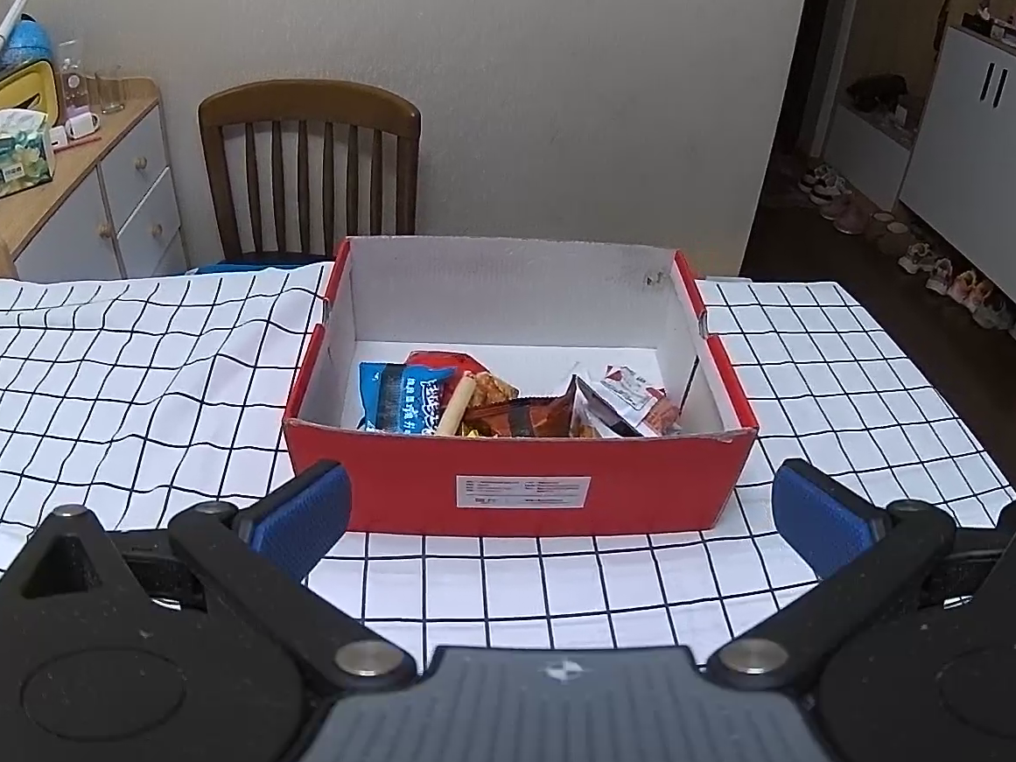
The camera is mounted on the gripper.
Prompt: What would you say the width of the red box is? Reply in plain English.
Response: 28.1 centimeters

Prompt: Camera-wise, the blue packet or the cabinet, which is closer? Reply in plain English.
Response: Pretty sure it's the blue packet.

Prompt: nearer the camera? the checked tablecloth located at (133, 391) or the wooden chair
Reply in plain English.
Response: The checked tablecloth is closest.

